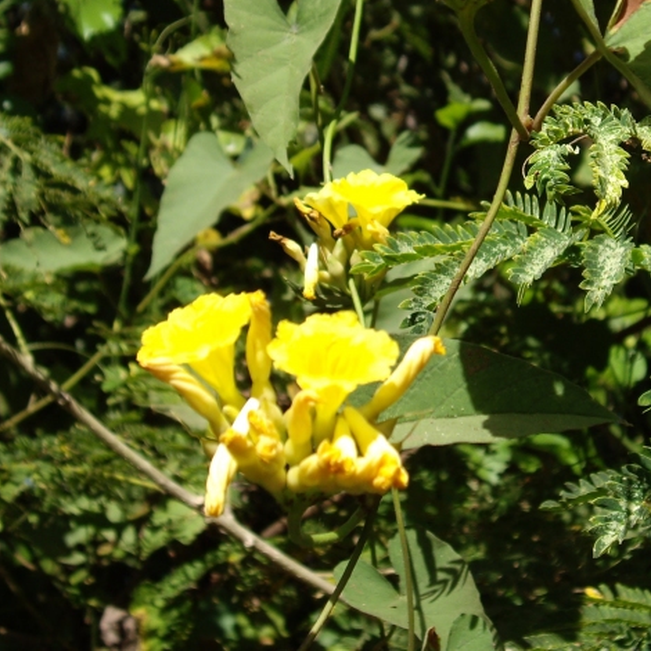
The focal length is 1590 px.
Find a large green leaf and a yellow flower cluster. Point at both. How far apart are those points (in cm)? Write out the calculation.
Large green leaf: at (488, 400), depth ≈ 38.2 cm
Yellow flower cluster: at (313, 410), depth ≈ 36.8 cm
Offset across the image ≈ 4.0 cm
Depth offset = 38.2 − 36.8 = 1.4 cm
Distance = √(offset across the image² + depth offset²) = √(4.0² + 1.4²) = 4.2 cm
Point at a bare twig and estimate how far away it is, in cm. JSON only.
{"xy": [78, 409], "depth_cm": 47.8}
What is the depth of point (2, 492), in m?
0.52
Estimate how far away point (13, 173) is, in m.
0.55
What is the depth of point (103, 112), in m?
0.61
